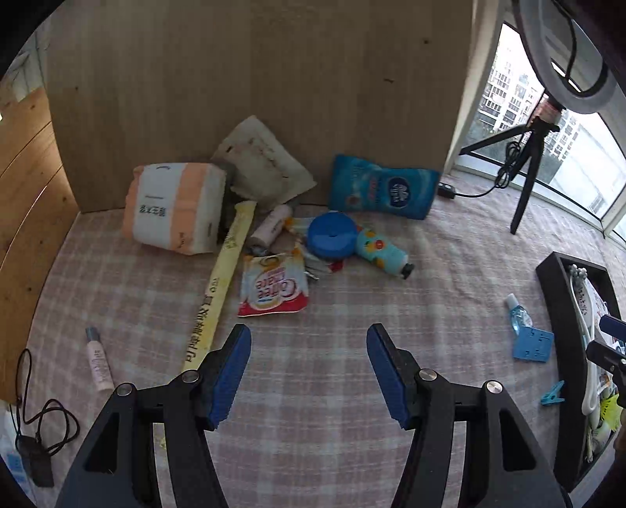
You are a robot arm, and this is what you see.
In the real scene, the surface at (266, 405) and the surface at (419, 272) are separated by 19.2 cm, point to point.
The camera depth at the surface at (495, 313) is 20.7 cm.
Comparing the surface at (266, 405) and the surface at (419, 272), the smaller distance from the camera belongs to the surface at (266, 405).
Of the surface at (195, 236) and the surface at (292, 228), the more remote from the camera is the surface at (292, 228).
